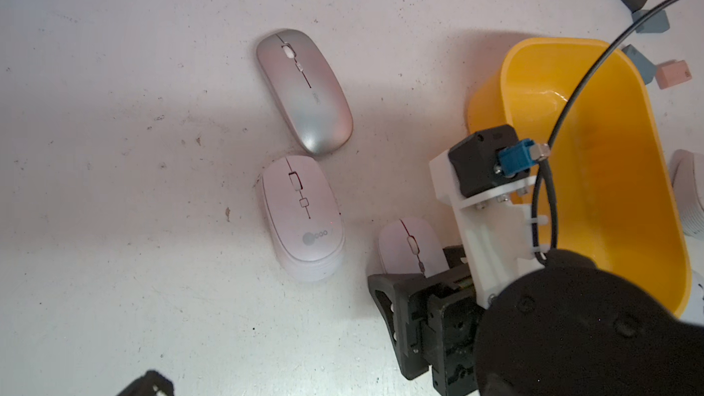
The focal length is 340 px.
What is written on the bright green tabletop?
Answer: The tabletop is whitish, not green, and has no visible writing.
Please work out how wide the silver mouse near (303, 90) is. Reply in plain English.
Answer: 2.3 inches or so.
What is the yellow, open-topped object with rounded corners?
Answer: It is a plastic bin.
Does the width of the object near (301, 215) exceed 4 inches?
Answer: No
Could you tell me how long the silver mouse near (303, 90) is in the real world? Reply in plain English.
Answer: Estimated 4.4 inches.
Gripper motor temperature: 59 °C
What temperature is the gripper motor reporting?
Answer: The gripper motor is reporting 59 °C.
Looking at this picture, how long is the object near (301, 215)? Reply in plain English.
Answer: I make the object near (301, 215) about 3.9 inches.
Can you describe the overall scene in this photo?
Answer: Several computer mice lie on a pale, slightly marked surface beside a bright plastic bin. Dark and white robot gripper parts with a cable reach in from the lower right, and a few small blocks sit in the upper right corner.
